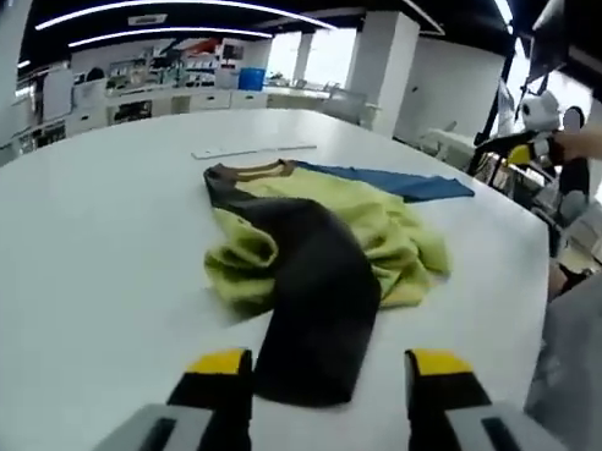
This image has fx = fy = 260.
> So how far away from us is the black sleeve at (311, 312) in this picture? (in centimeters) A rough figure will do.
about 16 centimeters
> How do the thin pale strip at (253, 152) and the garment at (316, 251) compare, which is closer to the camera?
the garment
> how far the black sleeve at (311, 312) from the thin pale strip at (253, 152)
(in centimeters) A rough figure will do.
about 43 centimeters
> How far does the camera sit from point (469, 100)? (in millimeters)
about 3649 millimeters
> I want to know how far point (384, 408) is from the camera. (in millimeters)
about 130 millimeters
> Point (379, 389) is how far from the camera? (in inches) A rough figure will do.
about 6 inches
